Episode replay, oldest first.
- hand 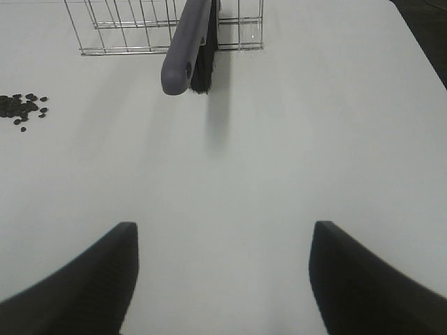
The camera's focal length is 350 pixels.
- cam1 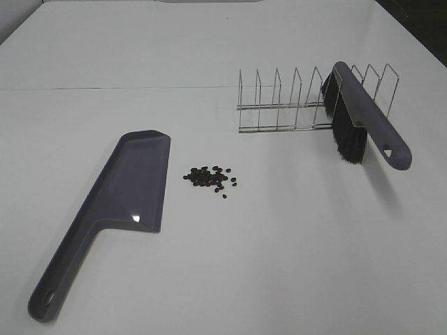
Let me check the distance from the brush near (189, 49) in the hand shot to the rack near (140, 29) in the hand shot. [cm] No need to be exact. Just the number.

30

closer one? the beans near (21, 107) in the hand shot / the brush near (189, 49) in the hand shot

brush

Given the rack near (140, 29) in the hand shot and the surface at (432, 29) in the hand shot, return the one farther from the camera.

surface at (432, 29) in the hand shot

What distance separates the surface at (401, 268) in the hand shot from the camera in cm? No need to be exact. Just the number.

33

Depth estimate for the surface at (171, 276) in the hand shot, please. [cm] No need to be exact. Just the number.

34

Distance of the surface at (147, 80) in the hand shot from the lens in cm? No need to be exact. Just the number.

52

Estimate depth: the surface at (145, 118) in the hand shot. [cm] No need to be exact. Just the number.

47

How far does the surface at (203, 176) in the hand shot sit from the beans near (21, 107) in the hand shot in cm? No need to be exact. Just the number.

29

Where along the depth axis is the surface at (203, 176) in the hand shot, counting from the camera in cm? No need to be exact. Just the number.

41

